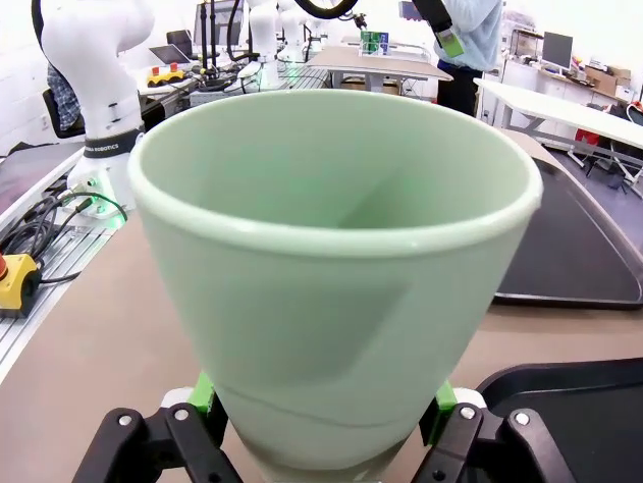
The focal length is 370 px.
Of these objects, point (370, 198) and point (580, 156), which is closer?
point (370, 198)

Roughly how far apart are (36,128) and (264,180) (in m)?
3.090

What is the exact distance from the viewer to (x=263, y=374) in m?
0.064

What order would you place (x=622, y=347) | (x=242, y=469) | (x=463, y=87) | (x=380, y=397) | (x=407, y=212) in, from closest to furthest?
1. (x=380, y=397)
2. (x=407, y=212)
3. (x=242, y=469)
4. (x=622, y=347)
5. (x=463, y=87)

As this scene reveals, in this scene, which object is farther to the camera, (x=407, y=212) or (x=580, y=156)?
(x=580, y=156)

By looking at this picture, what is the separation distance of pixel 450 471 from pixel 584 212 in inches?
18.38

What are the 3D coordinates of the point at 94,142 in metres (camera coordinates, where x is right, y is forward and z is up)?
(-0.397, 0.541, 0.176)

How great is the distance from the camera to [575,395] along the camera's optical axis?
18.4 cm

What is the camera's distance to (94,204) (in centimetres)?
57.7

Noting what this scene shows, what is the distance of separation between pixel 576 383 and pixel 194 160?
0.254 metres

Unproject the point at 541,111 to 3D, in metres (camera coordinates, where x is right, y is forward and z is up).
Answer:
(0.713, 0.991, 0.427)

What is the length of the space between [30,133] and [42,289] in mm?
2572

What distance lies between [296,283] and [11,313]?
0.561 meters

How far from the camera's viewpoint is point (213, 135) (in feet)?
0.310

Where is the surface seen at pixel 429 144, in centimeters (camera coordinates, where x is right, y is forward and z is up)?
(3.1, 10.1, 2.8)

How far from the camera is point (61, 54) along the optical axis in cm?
39.9

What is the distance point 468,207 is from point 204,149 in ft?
0.237

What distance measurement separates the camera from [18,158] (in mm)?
764

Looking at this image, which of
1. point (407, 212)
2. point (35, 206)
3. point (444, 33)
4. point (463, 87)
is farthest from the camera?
point (463, 87)

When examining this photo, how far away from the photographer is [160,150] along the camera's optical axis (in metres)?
0.077

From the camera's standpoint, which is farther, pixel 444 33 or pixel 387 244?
pixel 444 33

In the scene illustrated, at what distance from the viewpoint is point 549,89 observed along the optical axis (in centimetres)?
295.6

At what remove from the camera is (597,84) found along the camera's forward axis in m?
2.792
